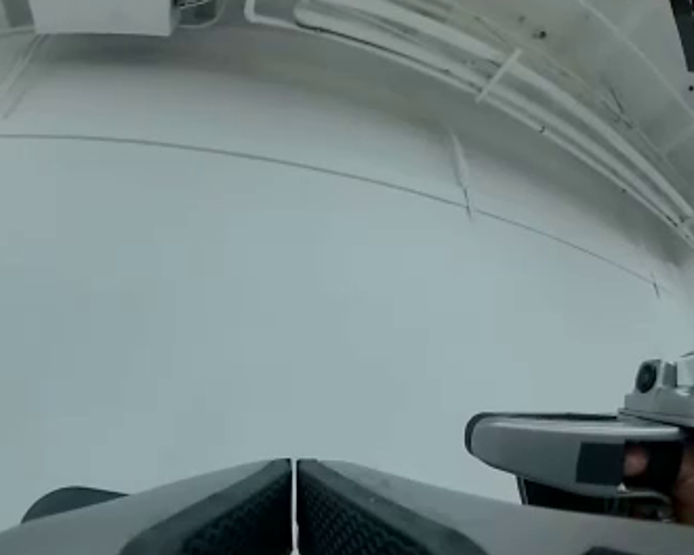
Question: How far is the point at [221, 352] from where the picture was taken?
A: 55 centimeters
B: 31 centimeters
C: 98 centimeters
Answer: C

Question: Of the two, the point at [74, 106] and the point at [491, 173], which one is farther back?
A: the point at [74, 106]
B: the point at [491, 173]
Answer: B

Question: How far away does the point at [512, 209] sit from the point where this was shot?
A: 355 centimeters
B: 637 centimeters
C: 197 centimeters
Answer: C

